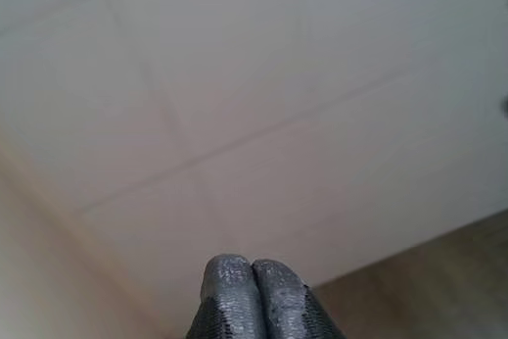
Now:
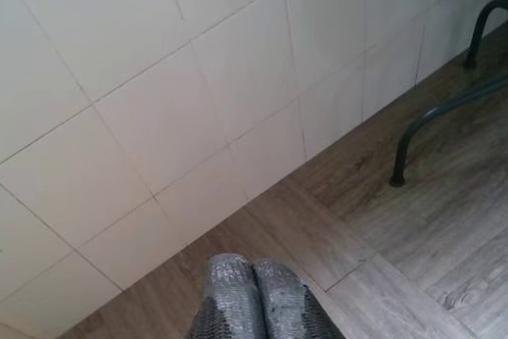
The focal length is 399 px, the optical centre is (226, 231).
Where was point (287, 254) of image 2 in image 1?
[466, 317]
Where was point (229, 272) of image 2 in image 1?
moved
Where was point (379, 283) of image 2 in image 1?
out of view
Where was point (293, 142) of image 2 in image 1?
[495, 189]
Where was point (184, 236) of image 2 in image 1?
[341, 267]
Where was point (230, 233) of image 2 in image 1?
[393, 275]
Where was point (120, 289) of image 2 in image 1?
hidden
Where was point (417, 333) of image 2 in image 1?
out of view
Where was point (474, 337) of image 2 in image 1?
out of view
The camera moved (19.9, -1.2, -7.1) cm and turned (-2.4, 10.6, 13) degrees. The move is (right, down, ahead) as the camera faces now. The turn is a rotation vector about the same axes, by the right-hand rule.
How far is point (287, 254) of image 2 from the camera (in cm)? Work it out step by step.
In image 1: (466, 317)
Lens distortion: small
Corrected for the turn = (466, 317) rotated by (2.4, -10.6, -13) degrees = (384, 250)
Parallax in x = 384 - 287 = 97 px
Pixels from centre = 384 - 226 = 158 px
Depth = (focal length × move right - pixels from centre × move ahead) / parallax = (399 × 19.9 - 158 × (-7.1)) / 97 = (7940.1 - (-1121.8)) / 97 = 9061.9 / 97 = 93.4 cm
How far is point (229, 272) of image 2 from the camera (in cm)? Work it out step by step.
In image 1: it moved, so can't triangulate
Depth ≈ 7.6 cm
